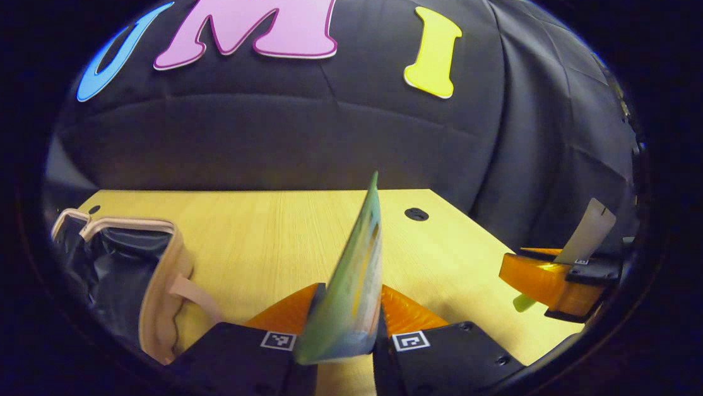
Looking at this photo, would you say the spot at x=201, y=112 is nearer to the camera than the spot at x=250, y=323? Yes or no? No
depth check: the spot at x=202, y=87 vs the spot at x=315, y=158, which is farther The spot at x=315, y=158
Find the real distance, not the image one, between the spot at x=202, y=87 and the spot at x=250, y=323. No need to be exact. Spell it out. Four hundred two millimetres
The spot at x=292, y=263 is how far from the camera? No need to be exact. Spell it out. Two hundred seventy-five millimetres
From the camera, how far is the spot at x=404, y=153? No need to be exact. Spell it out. Four hundred sixty-six millimetres
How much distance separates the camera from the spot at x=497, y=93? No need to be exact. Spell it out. Four hundred thirty-eight millimetres
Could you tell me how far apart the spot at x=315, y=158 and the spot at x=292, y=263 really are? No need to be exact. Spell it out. Two hundred forty-two millimetres
